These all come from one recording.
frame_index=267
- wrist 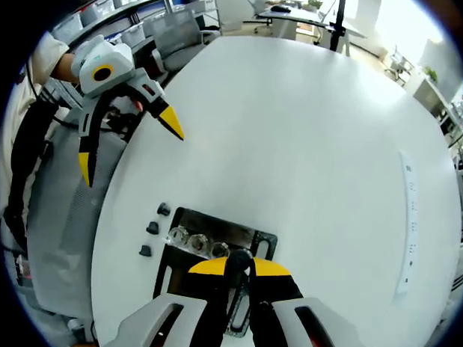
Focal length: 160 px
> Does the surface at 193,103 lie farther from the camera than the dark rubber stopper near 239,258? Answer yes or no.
Yes
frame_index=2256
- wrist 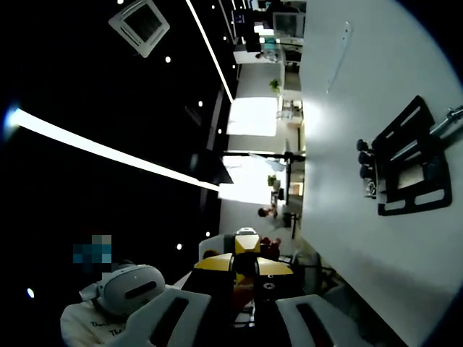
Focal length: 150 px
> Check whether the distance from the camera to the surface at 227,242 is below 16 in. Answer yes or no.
Yes
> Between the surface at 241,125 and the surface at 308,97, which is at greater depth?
The surface at 241,125
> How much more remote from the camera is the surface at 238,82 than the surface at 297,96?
Around 39.6 in
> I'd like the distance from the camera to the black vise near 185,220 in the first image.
Around 6.3 in
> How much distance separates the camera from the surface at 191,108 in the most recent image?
Around 115.6 in
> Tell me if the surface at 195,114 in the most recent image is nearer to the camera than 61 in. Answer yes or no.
No
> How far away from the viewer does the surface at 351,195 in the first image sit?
Around 7.2 in
